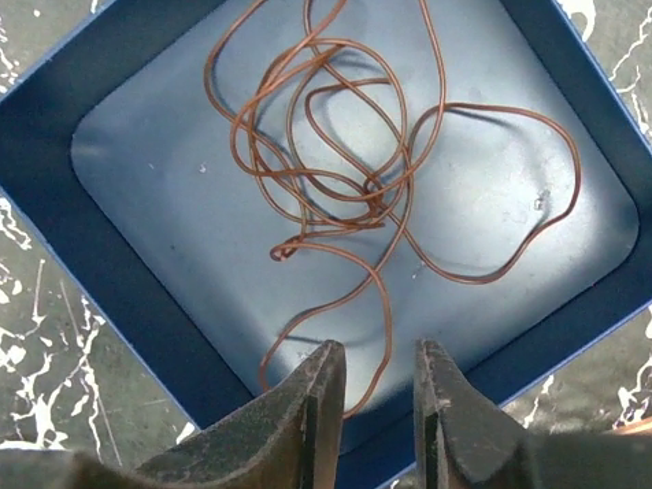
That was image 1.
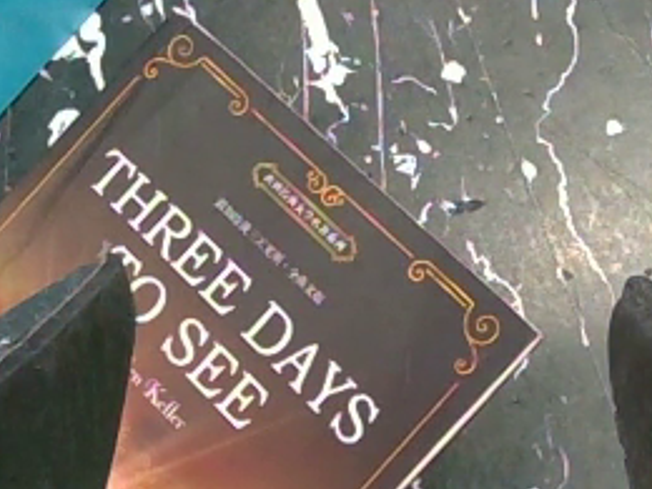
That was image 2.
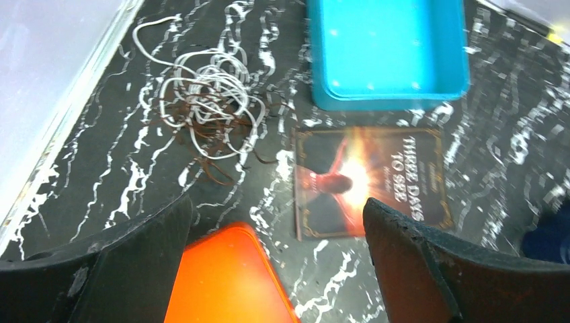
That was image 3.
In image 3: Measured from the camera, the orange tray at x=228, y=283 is 36.1 cm away.
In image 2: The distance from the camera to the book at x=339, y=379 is 29.7 cm.
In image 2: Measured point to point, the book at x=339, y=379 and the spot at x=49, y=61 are 13.6 cm apart.
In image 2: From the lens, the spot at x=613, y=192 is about 30.2 cm away.
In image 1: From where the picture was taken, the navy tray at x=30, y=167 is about 23.4 cm away.
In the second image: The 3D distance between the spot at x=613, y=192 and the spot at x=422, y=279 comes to 6.0 cm.
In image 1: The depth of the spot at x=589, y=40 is 23.5 cm.
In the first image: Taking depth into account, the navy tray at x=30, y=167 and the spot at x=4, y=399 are 11.9 cm apart.
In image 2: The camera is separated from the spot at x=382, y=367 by 29.4 cm.
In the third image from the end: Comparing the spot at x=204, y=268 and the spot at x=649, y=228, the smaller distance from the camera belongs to the spot at x=649, y=228.
